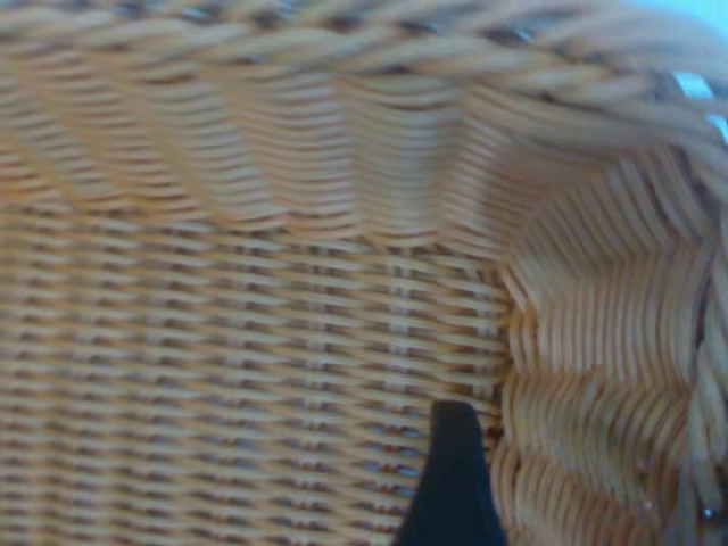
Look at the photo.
<question>What is the distance between the camera and the woven wall at column 286, row 228?</question>
<answer>approx. 200 millimetres</answer>
<question>Quick one: depth of the spot at column 164, row 79?</question>
<answer>approx. 136 millimetres</answer>
<question>How much distance lies between the spot at column 313, row 18 and the spot at column 33, row 286, point to point?</question>
<answer>approx. 145 millimetres</answer>
<question>Report the depth value at the spot at column 556, row 152.</question>
<answer>approx. 128 millimetres</answer>
<question>What's the depth of the spot at column 300, row 362 in this frame?</question>
<answer>approx. 208 millimetres</answer>
<question>How much distance separates the camera from the spot at column 436, row 258?</question>
<answer>approx. 190 millimetres</answer>
<question>Camera-to-spot at column 33, row 286 range?</question>
<answer>approx. 216 millimetres</answer>
<question>Looking at this photo, what's the depth of the spot at column 313, row 18?</question>
<answer>approx. 115 millimetres</answer>
